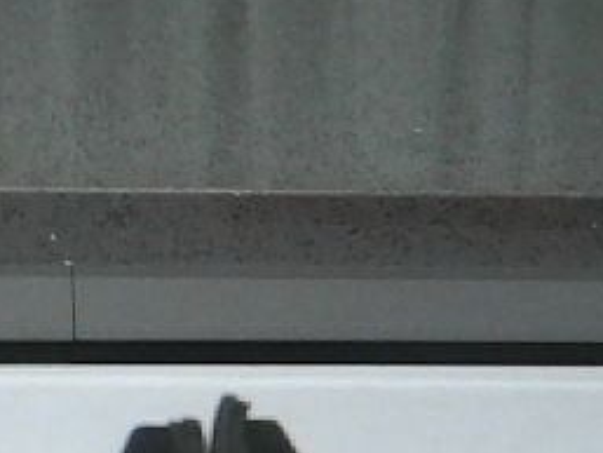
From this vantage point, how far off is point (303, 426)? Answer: approx. 540 mm
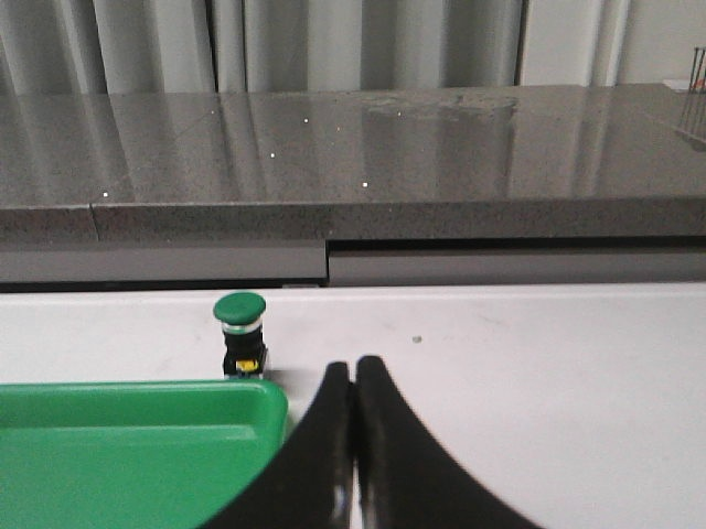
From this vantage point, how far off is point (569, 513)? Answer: approx. 327 mm
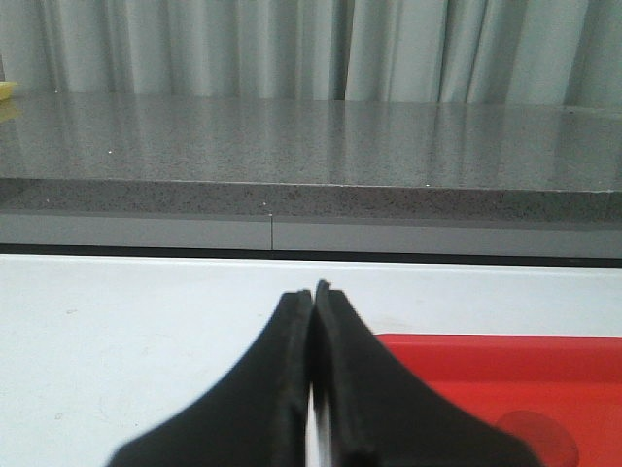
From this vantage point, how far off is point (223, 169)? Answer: approx. 582 mm
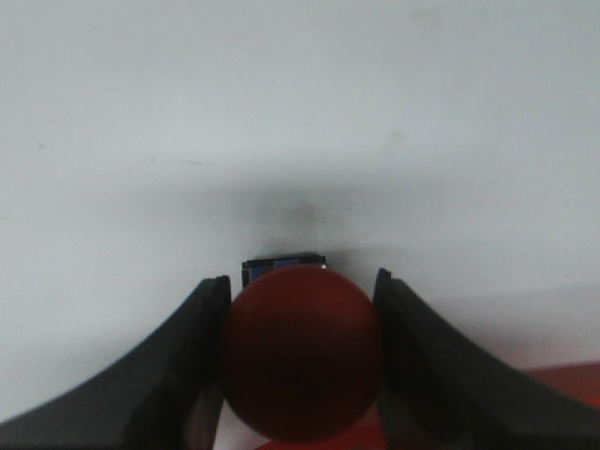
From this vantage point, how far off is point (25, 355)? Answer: approx. 169 mm
